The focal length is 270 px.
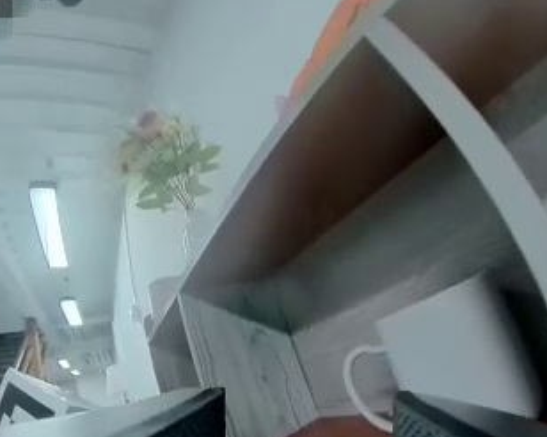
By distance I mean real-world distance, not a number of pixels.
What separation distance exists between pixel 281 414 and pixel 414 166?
0.309 meters

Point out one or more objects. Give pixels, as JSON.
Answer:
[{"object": "cup", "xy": [455, 354]}]

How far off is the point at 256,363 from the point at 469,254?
0.261 metres

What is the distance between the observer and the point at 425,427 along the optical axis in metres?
0.051

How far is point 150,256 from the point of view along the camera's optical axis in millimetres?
1090

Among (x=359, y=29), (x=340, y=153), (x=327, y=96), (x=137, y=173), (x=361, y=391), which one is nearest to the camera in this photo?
(x=359, y=29)

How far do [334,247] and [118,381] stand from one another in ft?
6.261

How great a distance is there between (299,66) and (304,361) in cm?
39.7

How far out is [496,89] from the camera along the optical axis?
0.153 m

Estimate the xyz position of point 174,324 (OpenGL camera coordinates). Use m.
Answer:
(-0.166, -0.169, -0.414)

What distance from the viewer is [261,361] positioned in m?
0.301

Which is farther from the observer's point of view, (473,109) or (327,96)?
(327,96)

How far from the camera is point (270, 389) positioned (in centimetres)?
28.3

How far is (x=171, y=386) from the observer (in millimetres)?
482

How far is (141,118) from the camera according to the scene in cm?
38.5

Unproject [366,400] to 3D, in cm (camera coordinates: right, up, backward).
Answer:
(9.8, -19.6, -23.6)

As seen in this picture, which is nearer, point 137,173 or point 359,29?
point 359,29

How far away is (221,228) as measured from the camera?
0.220 meters
